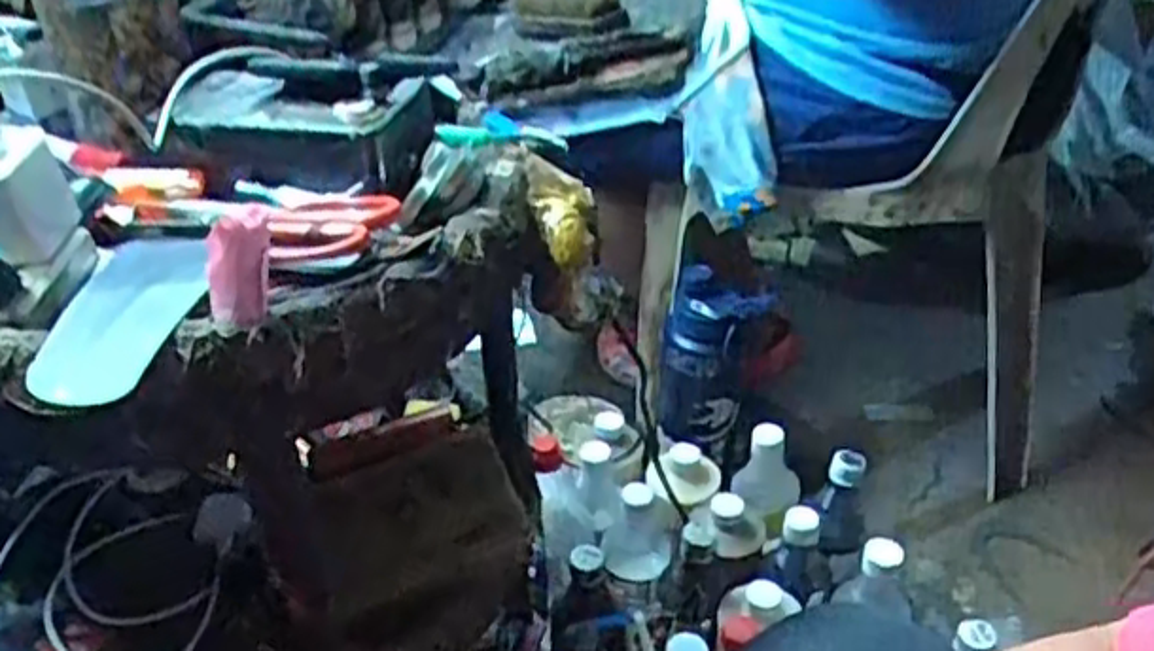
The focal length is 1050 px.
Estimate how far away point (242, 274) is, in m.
0.497
